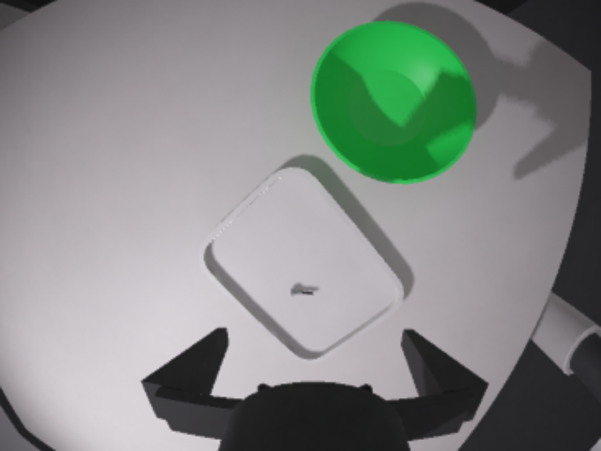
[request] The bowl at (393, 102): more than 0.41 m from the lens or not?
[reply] No.
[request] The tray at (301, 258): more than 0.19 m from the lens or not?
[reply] Yes.
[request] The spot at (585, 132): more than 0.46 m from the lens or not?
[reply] No.
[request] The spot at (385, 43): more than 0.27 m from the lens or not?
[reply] No.
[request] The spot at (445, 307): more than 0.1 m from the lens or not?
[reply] Yes.
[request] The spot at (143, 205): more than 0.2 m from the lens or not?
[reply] Yes.
